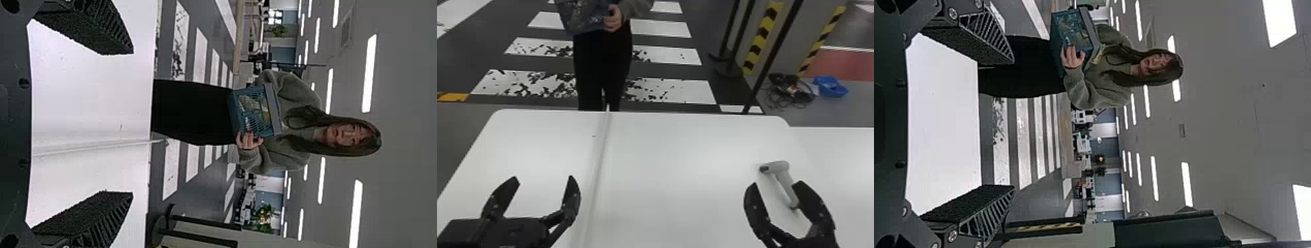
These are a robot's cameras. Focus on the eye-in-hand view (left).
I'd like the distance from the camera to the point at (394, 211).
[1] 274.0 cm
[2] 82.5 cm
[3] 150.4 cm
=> 1
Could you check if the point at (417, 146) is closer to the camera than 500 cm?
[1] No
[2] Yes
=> 2
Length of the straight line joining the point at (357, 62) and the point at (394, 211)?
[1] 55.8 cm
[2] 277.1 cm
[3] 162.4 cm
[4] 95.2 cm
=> 2
